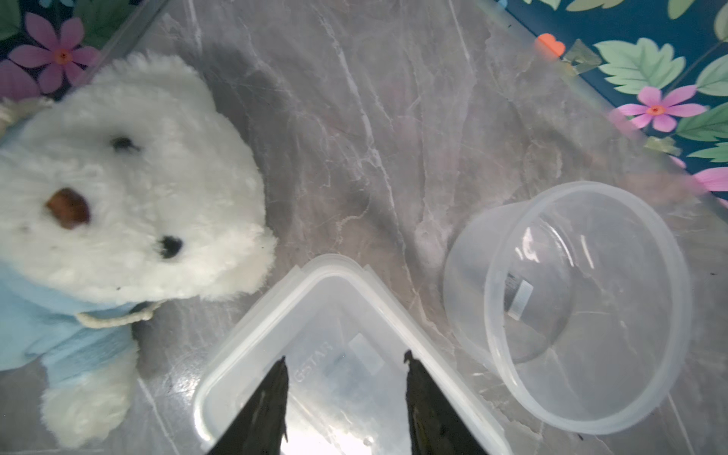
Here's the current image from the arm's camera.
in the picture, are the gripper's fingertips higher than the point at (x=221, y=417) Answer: Yes
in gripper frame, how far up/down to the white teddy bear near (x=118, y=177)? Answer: Up 56 mm
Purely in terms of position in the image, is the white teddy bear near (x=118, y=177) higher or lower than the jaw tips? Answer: Higher
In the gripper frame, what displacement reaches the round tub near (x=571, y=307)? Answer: Right 223 mm, down 95 mm and forward 134 mm
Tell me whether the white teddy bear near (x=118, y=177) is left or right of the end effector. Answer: Left
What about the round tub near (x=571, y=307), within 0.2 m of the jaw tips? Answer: No
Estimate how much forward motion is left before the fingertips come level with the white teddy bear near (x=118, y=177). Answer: 50 mm
